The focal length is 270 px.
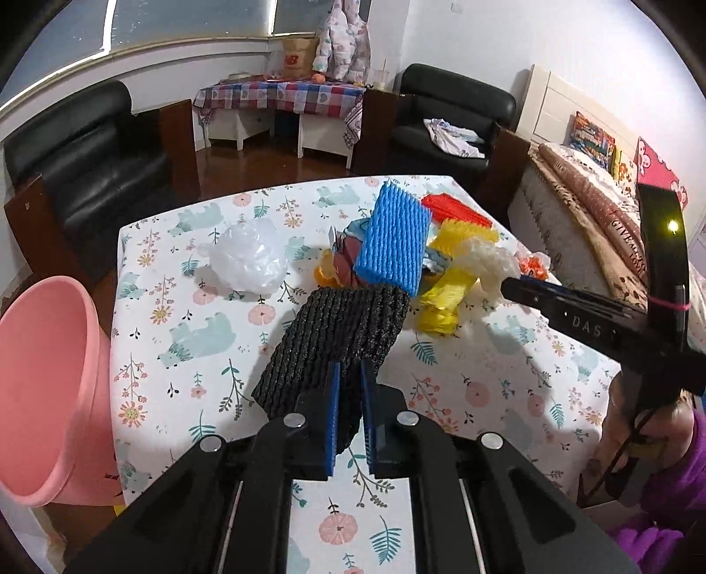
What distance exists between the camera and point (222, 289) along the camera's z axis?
0.733 ft

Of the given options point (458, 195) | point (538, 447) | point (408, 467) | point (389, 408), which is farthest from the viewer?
point (458, 195)

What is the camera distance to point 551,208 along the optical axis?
76.5 centimetres

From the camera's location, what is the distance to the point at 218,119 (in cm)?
154.5

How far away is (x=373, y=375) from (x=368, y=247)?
0.104 m

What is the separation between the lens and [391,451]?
2.70 inches

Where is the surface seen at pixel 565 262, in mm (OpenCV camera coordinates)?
(635, -113, 620)

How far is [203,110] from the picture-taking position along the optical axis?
1470 mm

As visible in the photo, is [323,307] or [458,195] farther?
[458,195]

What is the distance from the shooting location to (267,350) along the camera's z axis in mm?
194

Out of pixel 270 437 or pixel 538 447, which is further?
pixel 538 447

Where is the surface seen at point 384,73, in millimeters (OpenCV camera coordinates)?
(184, -1239, 1098)

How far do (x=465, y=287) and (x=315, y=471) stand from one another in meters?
0.197

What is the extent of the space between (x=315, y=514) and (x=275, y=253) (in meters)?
0.189

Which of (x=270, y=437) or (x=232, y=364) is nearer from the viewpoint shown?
(x=270, y=437)

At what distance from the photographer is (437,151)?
1192mm

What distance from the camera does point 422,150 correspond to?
1219 millimetres

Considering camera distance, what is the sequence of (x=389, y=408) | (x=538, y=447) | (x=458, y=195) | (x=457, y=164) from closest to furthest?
(x=389, y=408), (x=538, y=447), (x=458, y=195), (x=457, y=164)

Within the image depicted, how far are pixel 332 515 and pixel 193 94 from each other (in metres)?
2.349

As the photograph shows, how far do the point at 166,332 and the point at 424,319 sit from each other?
0.702ft

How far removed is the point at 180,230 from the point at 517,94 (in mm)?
2172

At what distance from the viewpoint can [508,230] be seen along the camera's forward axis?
1197mm

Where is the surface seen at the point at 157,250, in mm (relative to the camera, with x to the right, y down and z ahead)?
(-212, -54, 239)
